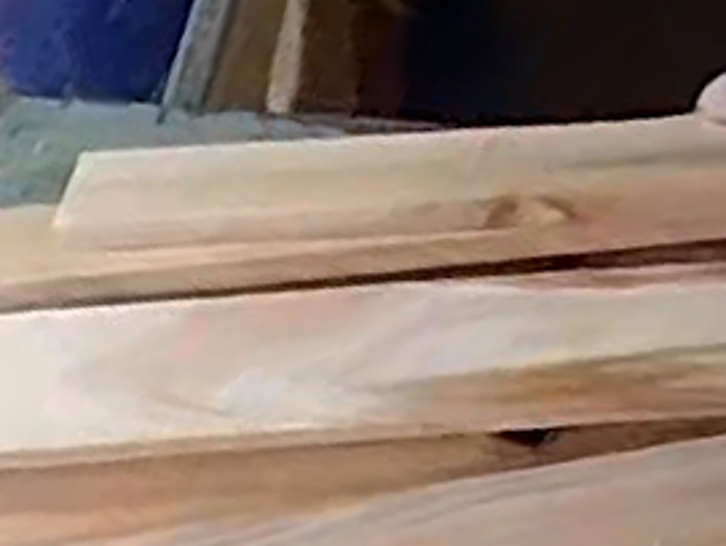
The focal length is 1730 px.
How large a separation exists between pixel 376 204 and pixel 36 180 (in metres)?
0.197

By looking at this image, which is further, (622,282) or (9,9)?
(9,9)

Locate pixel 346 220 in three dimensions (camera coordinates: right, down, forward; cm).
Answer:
(-0.7, -2.2, 73.9)

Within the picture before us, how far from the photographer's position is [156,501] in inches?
27.40

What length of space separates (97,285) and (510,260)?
17.5 cm

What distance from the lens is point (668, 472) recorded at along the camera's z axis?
69.3 cm

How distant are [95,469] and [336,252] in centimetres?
13.6

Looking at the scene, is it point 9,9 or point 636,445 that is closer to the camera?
point 636,445

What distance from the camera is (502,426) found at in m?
0.697

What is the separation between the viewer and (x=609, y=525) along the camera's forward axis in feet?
2.269

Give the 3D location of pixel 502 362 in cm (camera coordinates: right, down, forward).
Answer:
(5.7, 3.7, 70.1)

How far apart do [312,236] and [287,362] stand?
60mm

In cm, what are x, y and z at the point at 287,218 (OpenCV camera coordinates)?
(-3.2, -2.3, 74.2)

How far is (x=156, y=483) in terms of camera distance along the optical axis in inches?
27.42

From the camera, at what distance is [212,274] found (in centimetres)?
73.7

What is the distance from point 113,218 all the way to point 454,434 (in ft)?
0.574

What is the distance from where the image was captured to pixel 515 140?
758mm

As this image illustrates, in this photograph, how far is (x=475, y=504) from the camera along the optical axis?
695mm

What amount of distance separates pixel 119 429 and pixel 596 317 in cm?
20.0

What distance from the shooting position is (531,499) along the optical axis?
0.694 m
